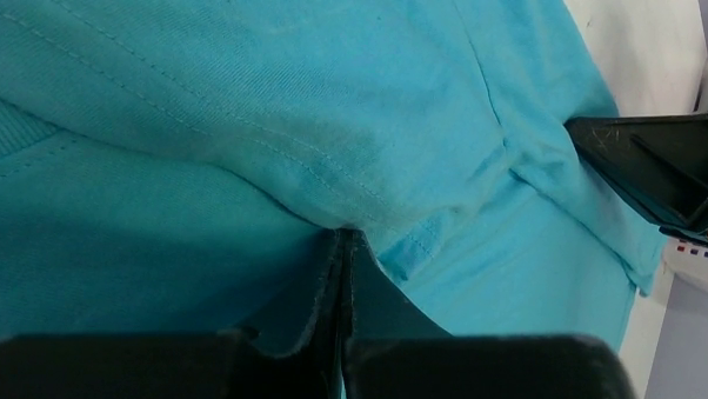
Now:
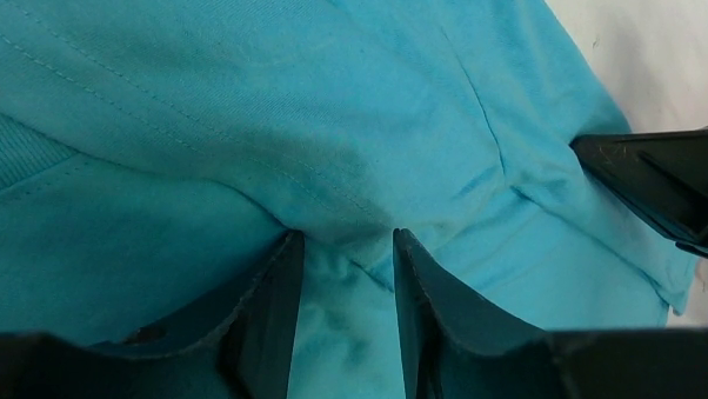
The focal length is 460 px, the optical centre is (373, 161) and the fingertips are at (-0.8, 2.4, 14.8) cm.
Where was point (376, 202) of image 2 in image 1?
[389, 189]
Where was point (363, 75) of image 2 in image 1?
[380, 47]
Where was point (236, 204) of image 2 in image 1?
[241, 190]
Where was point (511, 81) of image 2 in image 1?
[515, 59]
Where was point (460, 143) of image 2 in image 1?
[472, 123]
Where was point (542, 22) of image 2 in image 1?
out of view
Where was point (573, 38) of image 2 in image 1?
[573, 17]
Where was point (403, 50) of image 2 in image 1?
[415, 19]
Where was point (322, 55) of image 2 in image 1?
[339, 21]
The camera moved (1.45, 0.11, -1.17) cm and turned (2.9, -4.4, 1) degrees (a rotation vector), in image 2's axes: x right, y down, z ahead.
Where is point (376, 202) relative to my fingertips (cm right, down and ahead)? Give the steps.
Match in image 1: (389, 189)
Lens distortion: small
Without the rotation = (389, 189) rotated by (-2.9, 4.4, -1) degrees = (425, 212)
Parallax in x = 425 - 376 = 49 px
Pixels from centre = 425 - 373 = 52 px
Depth = (focal length · move right - pixels from centre · move ahead) / parallax = (460 · 1.45 - 52 · (-1.17)) / 49 = (667 - (-60.84)) / 49 = 727.84 / 49 = 14.9 cm
Right of the camera = (x - centre x) · depth / focal length = (376 - 373) · 14.9 / 460 = 0.1 cm
Down from the camera = (y - centre y) · depth / focal length = (202 - 161) · 14.9 / 460 = 1.3 cm
Offset = (right, down, depth) - fingertips = (0.1, 1.3, 14.9) - (-0.8, 2.4, 14.8) = (0.9, -1.1, 0.1) cm
Between the fingers? maybe
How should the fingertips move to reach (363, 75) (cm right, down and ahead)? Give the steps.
Match in image 1: (380, 47)
Lens distortion: small
Without the rotation = (380, 47) rotated by (-2.9, 4.4, -1) degrees = (413, 71)
Parallax in x = 413 - 363 = 50 px
Pixels from centre = 413 - 373 = 40 px
Depth = (focal length · move right - pixels from centre · move ahead) / parallax = (460 · 1.45 - 40 · (-1.17)) / 50 = (667 - (-46.8)) / 50 = 713.8 / 50 = 14.3 cm
Right of the camera = (x - centre x) · depth / focal length = (363 - 373) · 14.3 / 460 = -0.3 cm
Down from the camera = (y - centre y) · depth / focal length = (75 - 161) · 14.3 / 460 = -2.7 cm
Offset = (right, down, depth) - fingertips = (-0.3, -2.7, 14.3) - (-0.8, 2.4, 14.8) = (0.5, -5.1, -0.5) cm
Between the fingers? no
